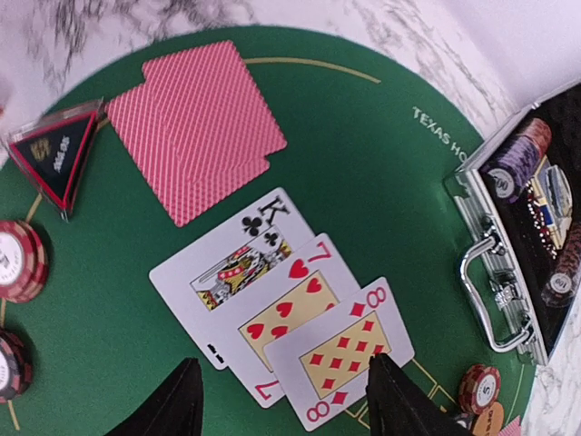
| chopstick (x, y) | Not in the image |
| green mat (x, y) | (381,182) |
